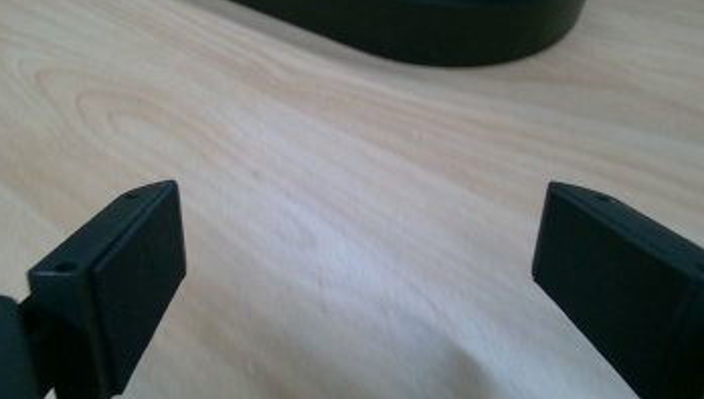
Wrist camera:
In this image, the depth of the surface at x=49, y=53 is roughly 19.4 cm.
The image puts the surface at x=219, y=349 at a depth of 11.9 cm.
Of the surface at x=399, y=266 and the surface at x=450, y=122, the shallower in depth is the surface at x=399, y=266.
